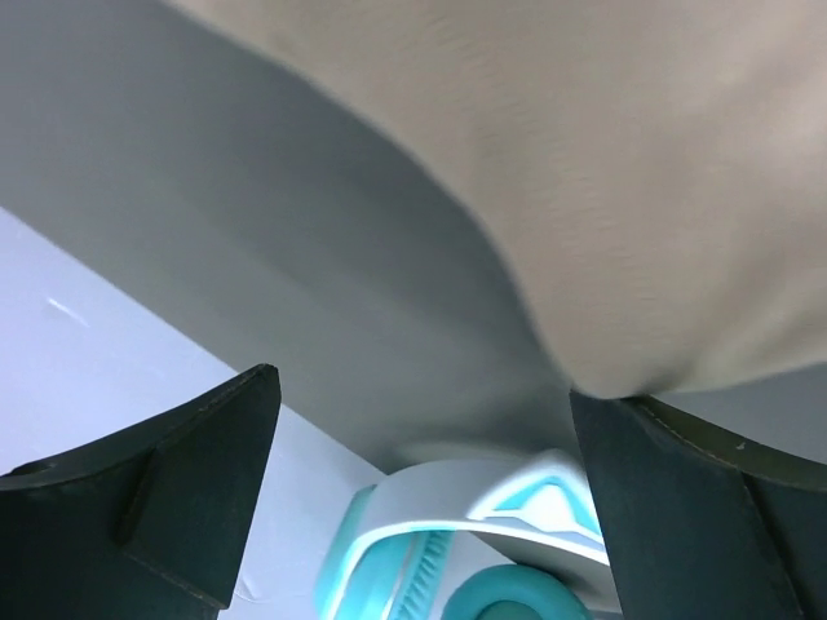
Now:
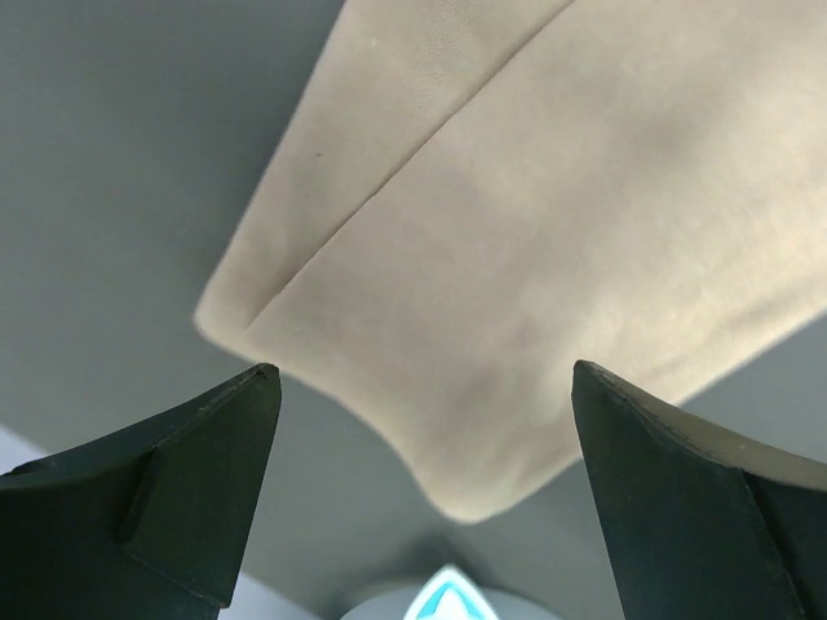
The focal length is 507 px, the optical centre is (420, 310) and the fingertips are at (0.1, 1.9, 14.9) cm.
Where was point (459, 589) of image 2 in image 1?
[566, 486]
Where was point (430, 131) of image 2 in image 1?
out of view
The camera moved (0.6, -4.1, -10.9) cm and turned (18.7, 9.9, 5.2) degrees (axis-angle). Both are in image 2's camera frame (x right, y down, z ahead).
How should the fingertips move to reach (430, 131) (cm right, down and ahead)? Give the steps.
In image 1: out of view, so can't triangulate
Estimated depth ≈ 16.3 cm
Right of the camera = (x − centre x) × depth ÷ focal length = (430 − 420) × 16.3 ÷ 507 = 0.3 cm
Down from the camera = (y − centre y) × depth ÷ focal length = (131 − 310) × 16.3 ÷ 507 = -5.8 cm
Offset = (right, down, depth) − fingertips = (0.3, -5.8, 16.3) − (0.1, 1.9, 14.9) = (0.2, -7.7, 1.4) cm
If I closed now, would that point be between the fingertips? no
